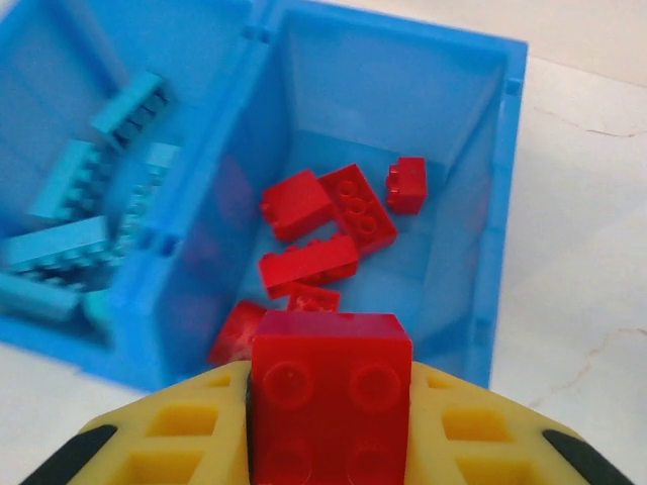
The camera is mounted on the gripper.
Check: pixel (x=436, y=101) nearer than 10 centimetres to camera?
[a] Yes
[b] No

b

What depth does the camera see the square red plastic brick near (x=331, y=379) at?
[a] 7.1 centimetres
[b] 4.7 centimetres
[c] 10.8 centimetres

a

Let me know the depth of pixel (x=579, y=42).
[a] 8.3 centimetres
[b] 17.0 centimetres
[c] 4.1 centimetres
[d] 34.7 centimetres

d

